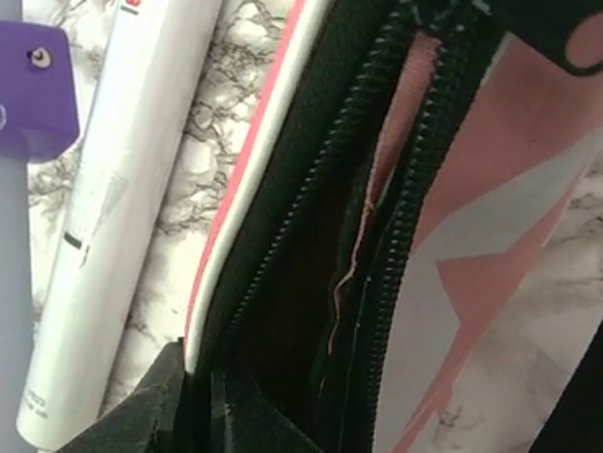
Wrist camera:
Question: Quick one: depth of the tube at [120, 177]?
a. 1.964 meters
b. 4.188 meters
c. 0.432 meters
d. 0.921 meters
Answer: c

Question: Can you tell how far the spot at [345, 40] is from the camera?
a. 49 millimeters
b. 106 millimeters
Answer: b

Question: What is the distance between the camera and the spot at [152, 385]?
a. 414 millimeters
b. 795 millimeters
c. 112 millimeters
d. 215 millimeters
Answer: c

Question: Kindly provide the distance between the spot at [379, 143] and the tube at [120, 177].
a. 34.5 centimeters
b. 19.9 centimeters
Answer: a

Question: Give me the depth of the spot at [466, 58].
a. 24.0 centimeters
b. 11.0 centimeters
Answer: b

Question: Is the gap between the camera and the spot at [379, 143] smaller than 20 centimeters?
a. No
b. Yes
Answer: b

